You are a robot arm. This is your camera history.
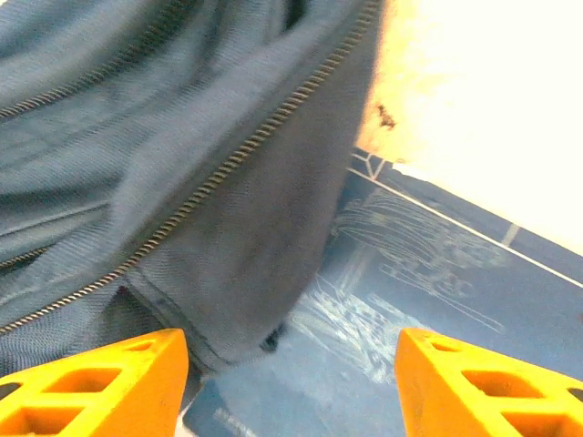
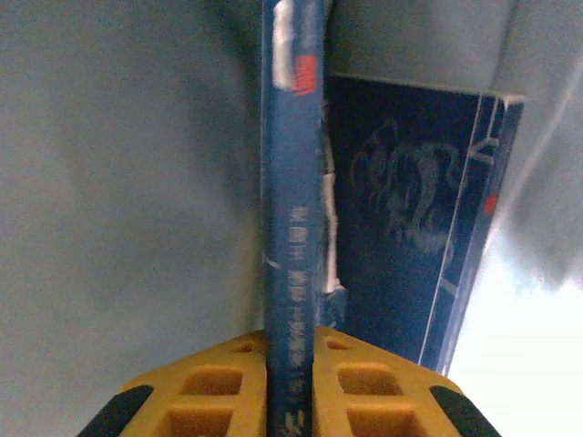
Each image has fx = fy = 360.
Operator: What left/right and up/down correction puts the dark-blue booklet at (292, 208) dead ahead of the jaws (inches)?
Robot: 0.0 inches right / 1.7 inches up
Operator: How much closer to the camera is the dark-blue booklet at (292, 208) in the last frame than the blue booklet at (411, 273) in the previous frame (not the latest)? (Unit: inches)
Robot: 2.4 inches
